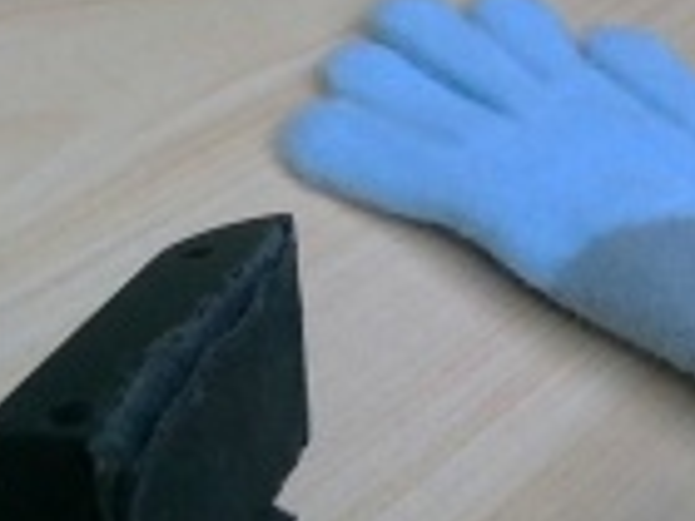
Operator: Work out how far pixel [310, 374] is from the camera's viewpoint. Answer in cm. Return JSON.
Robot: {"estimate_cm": 17.2}
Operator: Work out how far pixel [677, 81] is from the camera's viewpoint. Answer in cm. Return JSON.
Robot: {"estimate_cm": 22.0}
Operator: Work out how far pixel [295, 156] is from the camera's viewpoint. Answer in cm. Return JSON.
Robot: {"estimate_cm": 19.8}
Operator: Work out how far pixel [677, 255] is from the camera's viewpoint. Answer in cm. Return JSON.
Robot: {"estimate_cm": 18.1}
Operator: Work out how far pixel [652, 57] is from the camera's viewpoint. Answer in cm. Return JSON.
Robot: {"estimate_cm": 22.4}
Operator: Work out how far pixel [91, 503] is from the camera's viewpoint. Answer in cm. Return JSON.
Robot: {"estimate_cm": 7.0}
